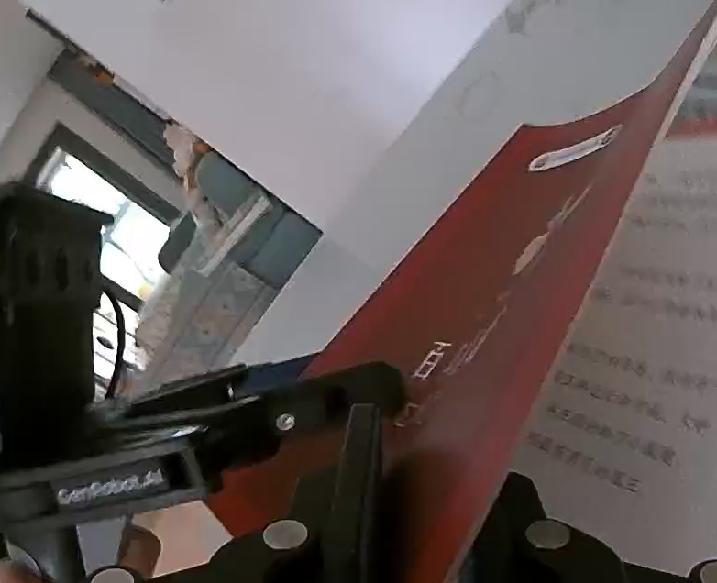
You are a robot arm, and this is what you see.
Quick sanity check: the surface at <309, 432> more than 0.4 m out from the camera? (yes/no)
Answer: no
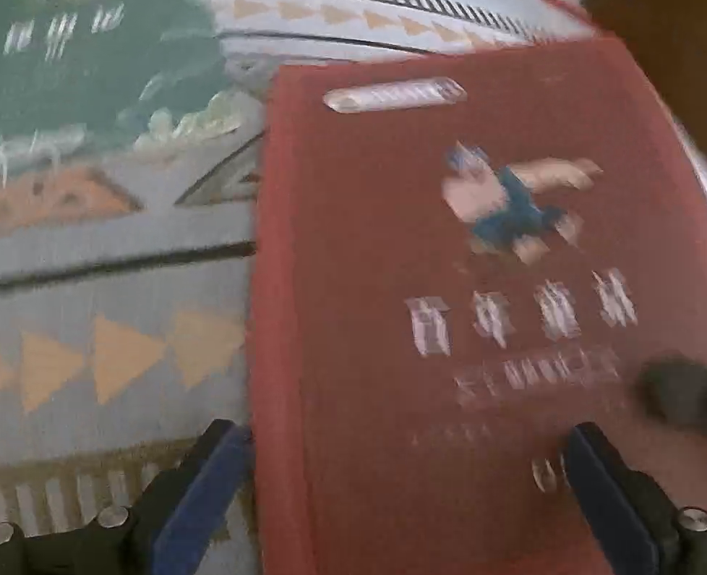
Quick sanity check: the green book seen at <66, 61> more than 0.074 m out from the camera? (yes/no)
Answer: yes
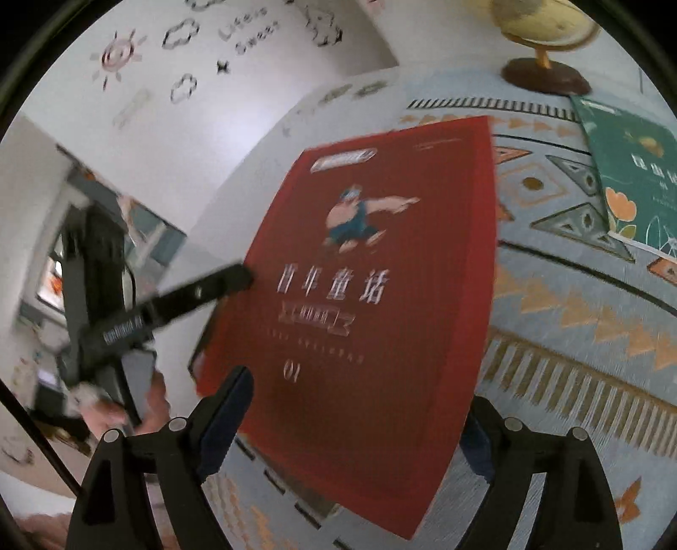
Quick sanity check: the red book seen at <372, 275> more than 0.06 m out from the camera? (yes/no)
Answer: yes
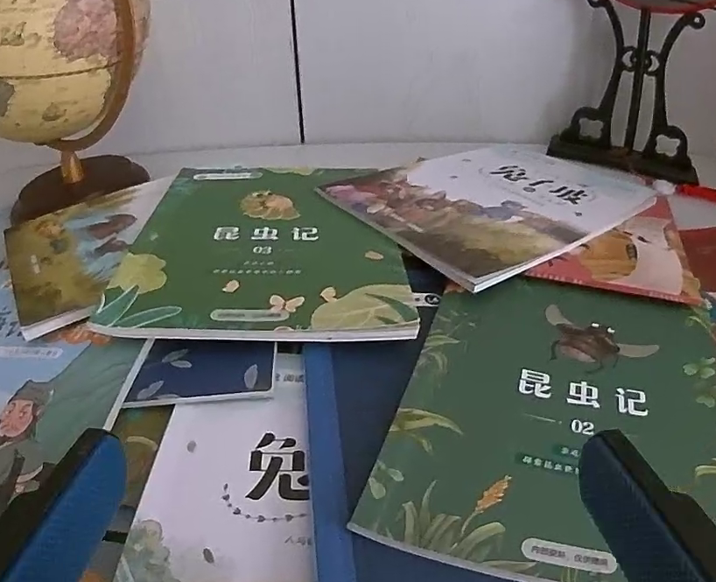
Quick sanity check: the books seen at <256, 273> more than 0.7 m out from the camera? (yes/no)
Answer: no
